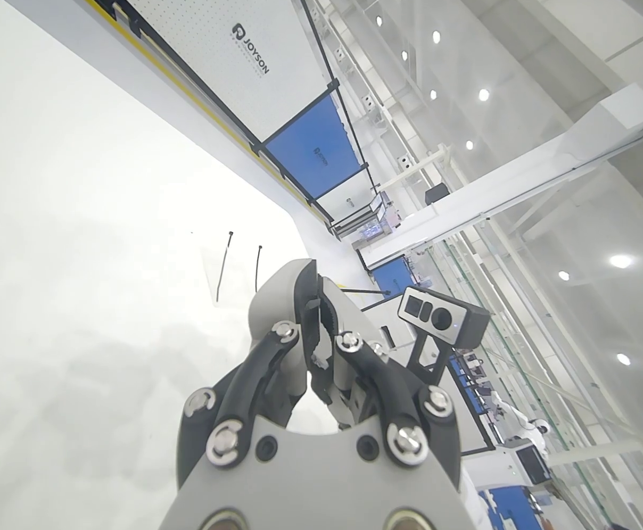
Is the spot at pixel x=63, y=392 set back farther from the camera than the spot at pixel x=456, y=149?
No
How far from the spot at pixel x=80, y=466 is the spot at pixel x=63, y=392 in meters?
It's about 0.05 m.
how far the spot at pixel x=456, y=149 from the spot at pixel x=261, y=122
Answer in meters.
3.21 m or so.
